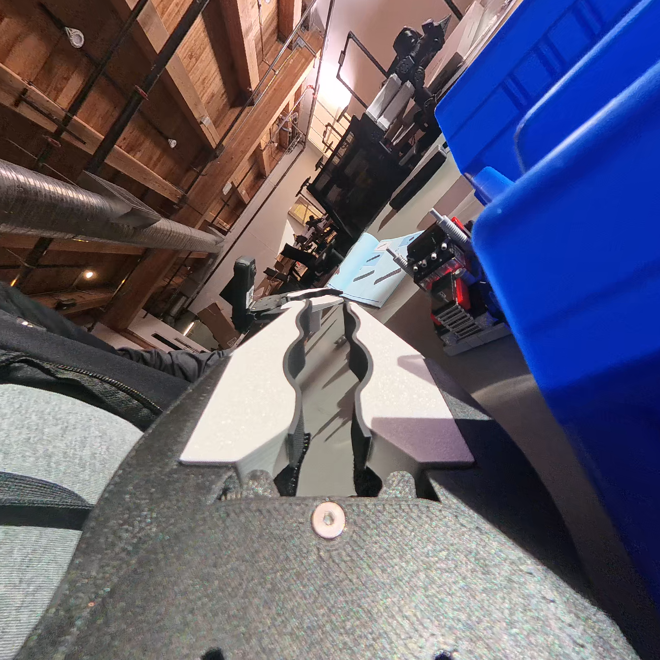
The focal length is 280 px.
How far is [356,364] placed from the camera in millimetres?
108

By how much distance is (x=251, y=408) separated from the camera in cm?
7.6

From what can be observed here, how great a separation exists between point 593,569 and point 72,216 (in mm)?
3247

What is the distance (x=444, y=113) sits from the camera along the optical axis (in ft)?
0.735

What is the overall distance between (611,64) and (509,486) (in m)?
0.091

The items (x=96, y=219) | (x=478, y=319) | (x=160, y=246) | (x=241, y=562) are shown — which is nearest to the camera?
(x=241, y=562)

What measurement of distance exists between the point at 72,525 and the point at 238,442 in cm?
17.1

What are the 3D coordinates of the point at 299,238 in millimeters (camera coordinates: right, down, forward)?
(-488, -1453, 4391)

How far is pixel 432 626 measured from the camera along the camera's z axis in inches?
1.56

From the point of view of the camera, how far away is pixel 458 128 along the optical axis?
0.227m

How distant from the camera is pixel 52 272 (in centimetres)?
397.5

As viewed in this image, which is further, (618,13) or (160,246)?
(160,246)

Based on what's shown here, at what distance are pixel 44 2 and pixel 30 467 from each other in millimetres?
3727

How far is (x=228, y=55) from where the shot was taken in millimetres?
4229

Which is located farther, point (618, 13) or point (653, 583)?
point (618, 13)

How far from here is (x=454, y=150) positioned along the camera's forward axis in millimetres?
235

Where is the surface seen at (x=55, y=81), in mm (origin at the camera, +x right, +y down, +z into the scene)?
(-2468, -2236, 2493)

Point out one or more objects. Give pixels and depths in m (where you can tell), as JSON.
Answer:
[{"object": "booklet", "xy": [375, 275]}, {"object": "truck", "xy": [450, 275], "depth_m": 0.182}]
